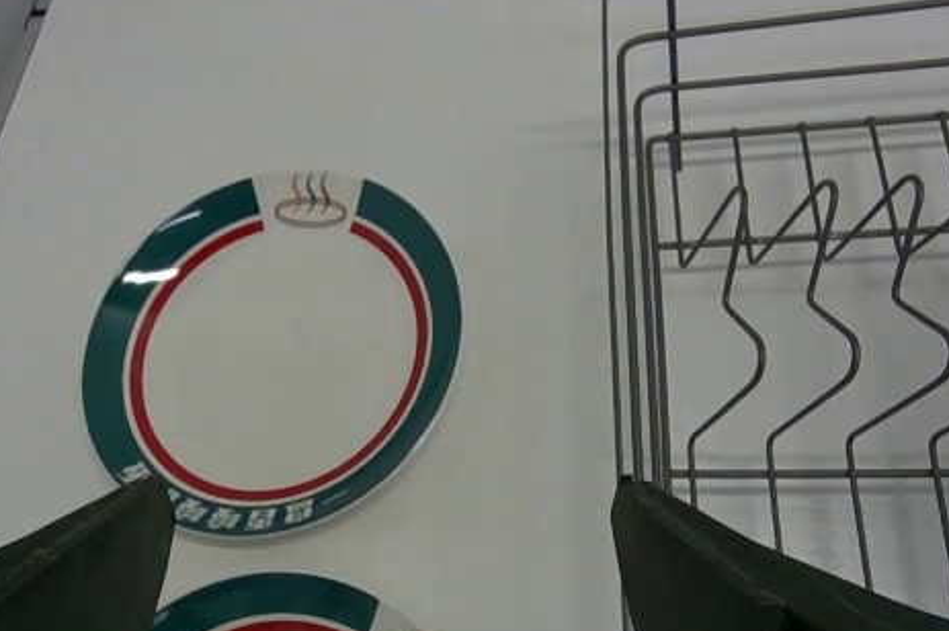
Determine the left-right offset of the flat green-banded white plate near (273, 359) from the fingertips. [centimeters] 6.8 to the left
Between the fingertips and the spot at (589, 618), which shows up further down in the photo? the spot at (589, 618)
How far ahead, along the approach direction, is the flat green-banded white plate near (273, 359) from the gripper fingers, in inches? 7.8
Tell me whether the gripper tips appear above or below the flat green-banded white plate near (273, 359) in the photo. below
